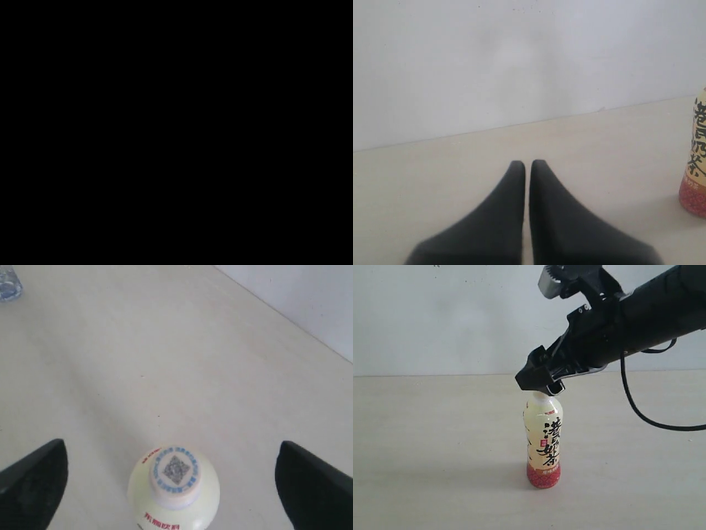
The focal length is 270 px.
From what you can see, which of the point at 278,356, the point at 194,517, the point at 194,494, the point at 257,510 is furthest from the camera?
the point at 278,356

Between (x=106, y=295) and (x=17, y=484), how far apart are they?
20.54 inches

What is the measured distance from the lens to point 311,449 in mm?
380

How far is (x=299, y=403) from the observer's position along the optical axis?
0.419 meters

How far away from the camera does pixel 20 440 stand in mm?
381

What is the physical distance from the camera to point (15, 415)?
0.401m

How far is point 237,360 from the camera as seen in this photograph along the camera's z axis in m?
0.463

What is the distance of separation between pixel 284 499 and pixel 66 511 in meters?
0.078

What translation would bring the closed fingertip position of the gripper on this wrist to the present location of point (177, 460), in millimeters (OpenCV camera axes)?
(1, 9, 30)

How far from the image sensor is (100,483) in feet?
1.152

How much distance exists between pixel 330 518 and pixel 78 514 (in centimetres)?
32.6

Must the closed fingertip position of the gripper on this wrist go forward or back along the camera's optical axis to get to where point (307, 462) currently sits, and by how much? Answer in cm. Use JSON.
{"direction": "back", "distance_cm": 2.8}

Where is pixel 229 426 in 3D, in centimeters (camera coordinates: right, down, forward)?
(7.9, 5.8, 39.7)

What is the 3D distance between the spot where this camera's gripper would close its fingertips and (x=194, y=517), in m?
0.069

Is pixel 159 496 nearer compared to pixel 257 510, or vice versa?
pixel 159 496

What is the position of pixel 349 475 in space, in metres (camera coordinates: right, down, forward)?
(0.230, 0.117, 0.362)

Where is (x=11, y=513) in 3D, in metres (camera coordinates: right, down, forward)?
(-0.041, 0.032, 0.068)

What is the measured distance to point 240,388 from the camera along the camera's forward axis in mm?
432

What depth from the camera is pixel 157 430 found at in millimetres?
391

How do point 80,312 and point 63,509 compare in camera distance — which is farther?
point 80,312

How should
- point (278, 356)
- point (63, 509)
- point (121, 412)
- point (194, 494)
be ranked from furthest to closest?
point (278, 356) > point (121, 412) > point (194, 494) > point (63, 509)

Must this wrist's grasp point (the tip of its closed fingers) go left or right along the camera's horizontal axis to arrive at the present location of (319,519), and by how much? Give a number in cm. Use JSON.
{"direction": "right", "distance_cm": 4.0}

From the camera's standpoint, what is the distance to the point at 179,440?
383mm

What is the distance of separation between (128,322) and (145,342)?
0.193ft

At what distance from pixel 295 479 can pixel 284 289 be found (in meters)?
0.473

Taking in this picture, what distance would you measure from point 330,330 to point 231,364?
175 millimetres

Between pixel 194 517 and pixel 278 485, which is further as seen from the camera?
pixel 194 517
